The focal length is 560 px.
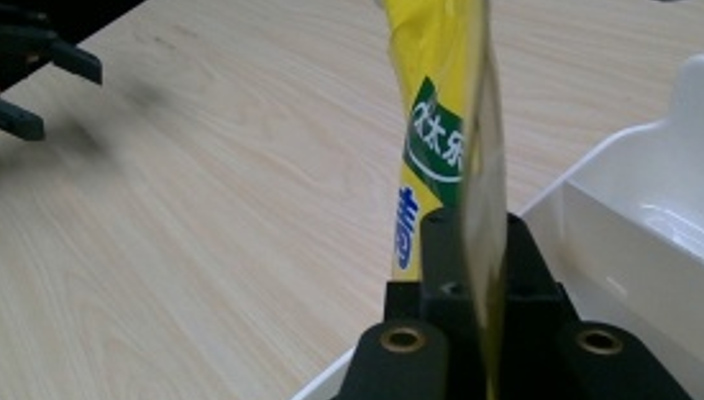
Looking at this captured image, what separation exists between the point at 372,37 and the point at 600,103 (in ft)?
0.69

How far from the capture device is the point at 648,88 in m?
0.33

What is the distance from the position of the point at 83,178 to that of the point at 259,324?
0.837 feet

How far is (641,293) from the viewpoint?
0.739ft

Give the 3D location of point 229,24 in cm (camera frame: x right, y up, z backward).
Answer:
(-12.4, 18.0, -58.8)

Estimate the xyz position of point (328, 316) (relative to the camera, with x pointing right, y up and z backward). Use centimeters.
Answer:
(-1.2, -6.3, -30.2)

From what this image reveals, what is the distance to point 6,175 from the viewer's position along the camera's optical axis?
53.3 centimetres

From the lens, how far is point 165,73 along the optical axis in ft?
1.85

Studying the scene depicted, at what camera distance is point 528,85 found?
36.8 cm

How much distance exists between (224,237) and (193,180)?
0.07 m

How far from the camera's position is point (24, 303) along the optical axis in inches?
15.88

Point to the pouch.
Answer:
(441, 116)

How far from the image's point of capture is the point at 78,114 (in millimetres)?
570

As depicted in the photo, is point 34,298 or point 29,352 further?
point 34,298

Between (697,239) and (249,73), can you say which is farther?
(249,73)

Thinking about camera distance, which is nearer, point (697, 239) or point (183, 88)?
point (697, 239)

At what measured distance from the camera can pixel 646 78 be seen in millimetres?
335

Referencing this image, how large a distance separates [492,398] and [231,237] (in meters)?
0.31
